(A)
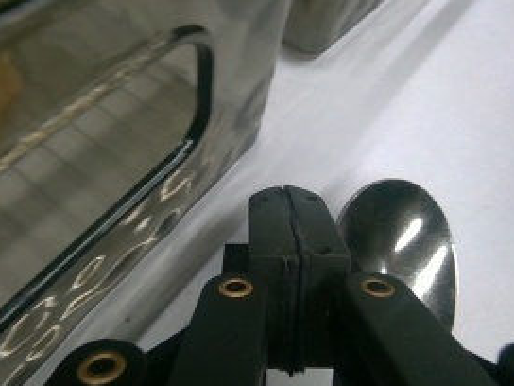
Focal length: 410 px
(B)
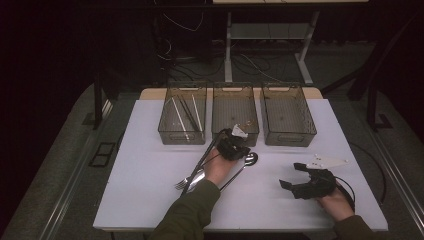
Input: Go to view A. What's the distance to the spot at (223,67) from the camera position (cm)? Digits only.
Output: 7.9
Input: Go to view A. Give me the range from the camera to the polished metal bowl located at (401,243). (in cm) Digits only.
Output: 8.9
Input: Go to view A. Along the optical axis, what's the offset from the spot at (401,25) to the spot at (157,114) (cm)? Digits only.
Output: -4.2
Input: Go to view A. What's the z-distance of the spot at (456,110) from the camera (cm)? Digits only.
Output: 15.0
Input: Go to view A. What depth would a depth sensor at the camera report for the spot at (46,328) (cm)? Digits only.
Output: 8.0
